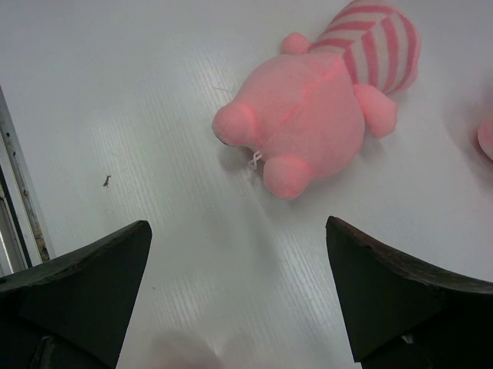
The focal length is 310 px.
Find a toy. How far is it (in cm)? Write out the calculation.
Location: (303, 107)
Endpoints: (262, 159), (407, 18)
Size in pixels = sqrt((407 - 262)^2 + (159 - 18)^2) = 202 px
Actual size ≈ 16.7 cm
Depth = focal length * actual size / size in pixels = 310 * 16.7 / 202 = 25.6 cm
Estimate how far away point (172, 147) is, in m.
0.307
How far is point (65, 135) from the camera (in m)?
0.309
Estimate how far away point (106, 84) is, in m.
0.317
